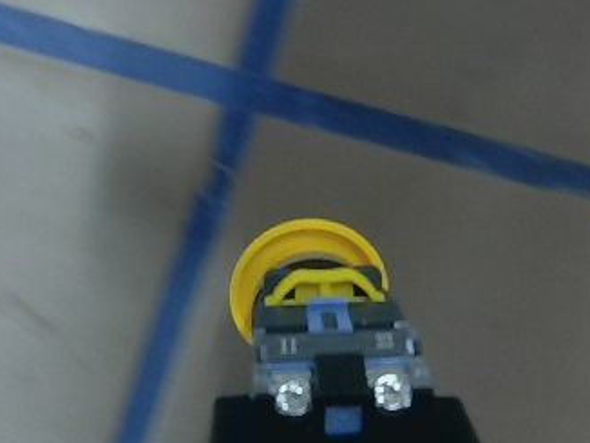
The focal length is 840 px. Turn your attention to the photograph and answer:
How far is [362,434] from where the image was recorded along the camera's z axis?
135mm

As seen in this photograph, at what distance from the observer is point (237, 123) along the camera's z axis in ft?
0.758

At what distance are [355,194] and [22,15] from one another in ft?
0.347

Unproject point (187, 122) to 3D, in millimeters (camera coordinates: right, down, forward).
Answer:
(-30, -27, 228)

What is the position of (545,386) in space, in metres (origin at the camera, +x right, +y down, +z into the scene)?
(0.084, 0.055, 0.290)

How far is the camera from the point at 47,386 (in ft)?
0.803

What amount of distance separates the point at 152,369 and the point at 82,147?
71 mm

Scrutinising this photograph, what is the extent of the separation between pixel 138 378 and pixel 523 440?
0.135 m

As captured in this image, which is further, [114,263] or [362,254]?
[114,263]

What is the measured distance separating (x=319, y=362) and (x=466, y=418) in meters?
0.028

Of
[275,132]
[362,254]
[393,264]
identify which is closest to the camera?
[362,254]

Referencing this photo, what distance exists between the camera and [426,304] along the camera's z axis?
267 millimetres

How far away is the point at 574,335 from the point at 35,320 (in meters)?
0.173

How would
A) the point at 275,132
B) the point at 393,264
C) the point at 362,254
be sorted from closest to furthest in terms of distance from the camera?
the point at 362,254
the point at 275,132
the point at 393,264

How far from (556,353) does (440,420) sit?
5.87 inches

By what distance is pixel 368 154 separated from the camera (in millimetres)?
244

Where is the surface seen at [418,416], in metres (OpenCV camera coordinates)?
(0.020, 0.031, 0.138)

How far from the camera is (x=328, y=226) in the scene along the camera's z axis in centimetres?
21.4

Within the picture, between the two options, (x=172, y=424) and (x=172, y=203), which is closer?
(x=172, y=203)

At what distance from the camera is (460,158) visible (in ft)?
0.828

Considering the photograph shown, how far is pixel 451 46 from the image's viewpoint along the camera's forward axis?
0.784ft

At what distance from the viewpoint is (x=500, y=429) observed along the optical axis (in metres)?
0.291

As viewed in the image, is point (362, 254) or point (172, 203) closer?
point (362, 254)
